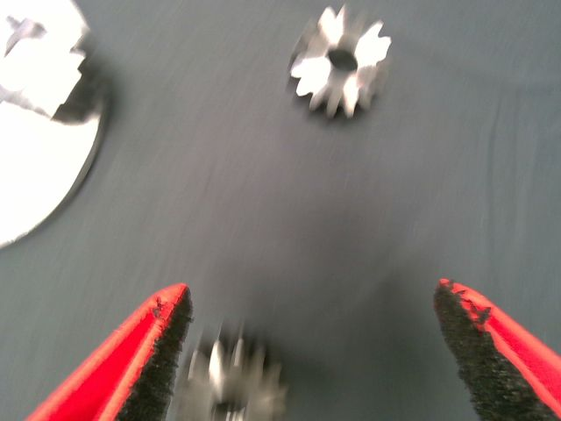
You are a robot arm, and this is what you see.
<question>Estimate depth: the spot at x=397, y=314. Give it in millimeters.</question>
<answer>178 millimeters.</answer>
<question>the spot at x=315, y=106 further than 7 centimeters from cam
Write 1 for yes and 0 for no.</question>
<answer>1</answer>
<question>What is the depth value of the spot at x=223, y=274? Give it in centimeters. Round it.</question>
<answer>17 centimeters.</answer>
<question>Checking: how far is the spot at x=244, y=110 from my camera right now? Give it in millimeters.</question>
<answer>163 millimeters.</answer>
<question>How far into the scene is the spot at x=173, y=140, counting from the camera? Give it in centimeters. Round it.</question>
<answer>16 centimeters.</answer>
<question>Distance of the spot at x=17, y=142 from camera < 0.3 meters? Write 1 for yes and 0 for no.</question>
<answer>1</answer>
